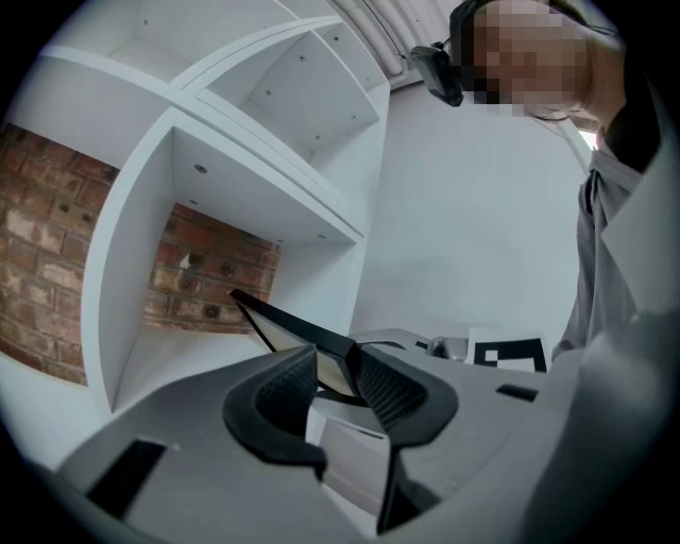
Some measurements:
Question: So which is further, the white shelf @ column 270, row 202 or the brick wall @ column 202, row 282?
[A] the white shelf
[B] the brick wall
Answer: [B]

Question: How far is the spot at column 313, row 278 from me, looking through this camera?
[A] 0.189 meters
[B] 0.293 meters
[C] 0.456 meters
Answer: [B]

Question: Given 0.21 meters, is the spot at column 205, row 303 nearer the camera than that?
[A] Yes
[B] No
Answer: [B]

Question: Camera distance of the spot at column 336, row 403?
[A] 0.568 meters
[B] 0.198 meters
[C] 0.336 meters
[D] 0.117 meters
Answer: [D]

Question: How far does the spot at column 435, row 237 sit from the white shelf @ column 270, row 202?
[A] 0.265 meters
[B] 0.529 meters
[C] 1.056 meters
[D] 2.108 meters
Answer: [B]

Question: Which is closest to the camera between the spot at column 435, row 237 and the spot at column 281, row 267?
[A] the spot at column 281, row 267
[B] the spot at column 435, row 237
Answer: [A]

Question: How far into the scene is the spot at column 318, row 131, counting from the camera?
[A] 0.368 meters
[B] 0.185 meters
Answer: [A]

